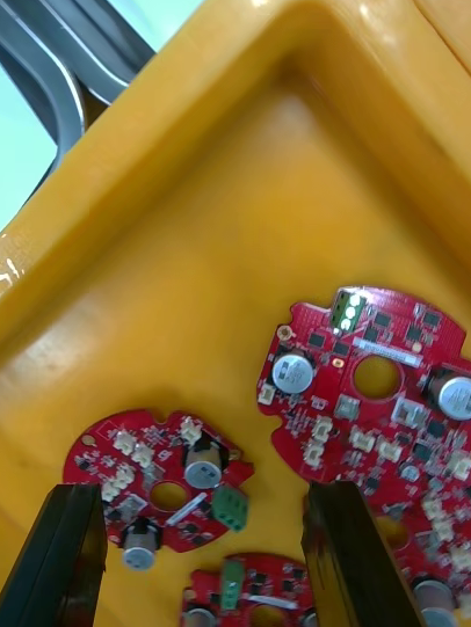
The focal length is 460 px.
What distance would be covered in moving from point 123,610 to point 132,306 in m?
0.186

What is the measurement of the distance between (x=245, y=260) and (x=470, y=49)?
0.362 ft

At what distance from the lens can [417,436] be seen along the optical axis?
0.196 meters

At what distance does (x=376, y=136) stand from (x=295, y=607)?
23.4 cm

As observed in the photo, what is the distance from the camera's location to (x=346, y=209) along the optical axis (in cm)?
18.6

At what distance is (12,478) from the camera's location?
24.9 cm

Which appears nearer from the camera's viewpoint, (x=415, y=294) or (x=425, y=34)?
(x=425, y=34)

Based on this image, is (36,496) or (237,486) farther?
(36,496)

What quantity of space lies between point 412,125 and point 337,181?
0.060 metres

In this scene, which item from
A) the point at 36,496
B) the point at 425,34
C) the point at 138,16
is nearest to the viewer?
the point at 425,34

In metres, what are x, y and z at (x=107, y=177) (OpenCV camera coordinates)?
(-0.037, -0.040, 0.129)

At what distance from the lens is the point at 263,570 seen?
9.69 inches

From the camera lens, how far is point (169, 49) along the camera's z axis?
4.57 inches

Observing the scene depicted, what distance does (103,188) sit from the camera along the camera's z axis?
0.426ft

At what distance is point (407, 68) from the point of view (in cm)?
11.1

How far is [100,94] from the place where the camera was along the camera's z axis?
183mm

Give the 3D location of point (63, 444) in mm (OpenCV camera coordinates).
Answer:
(-90, 69, 238)

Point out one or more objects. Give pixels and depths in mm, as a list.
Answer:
- circuit boards (376, 386): 203 mm
